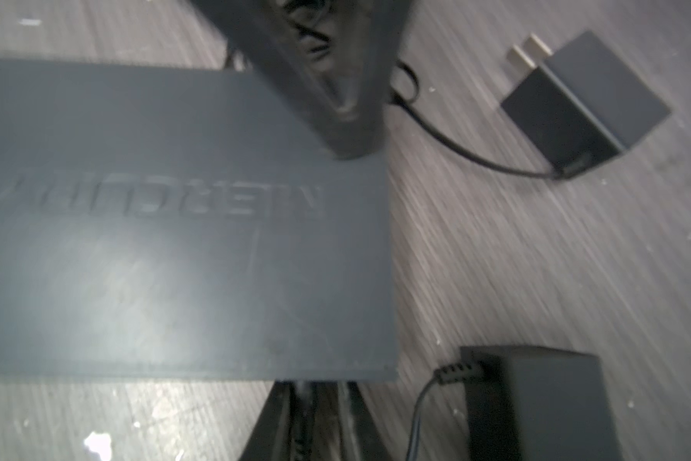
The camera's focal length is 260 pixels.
From the wrist camera view, is the plug at (581, 105) on the gripper's left side? Yes or no?
No.
What is the projected distance from the fingertips to the plug at (581, 105) along the approach direction? In inches, please.
2.2 inches.
From the wrist camera's point of view, how high or low is the plug at (581, 105) relative to the gripper's aim? In inches, please.
Up: 3.3 inches.
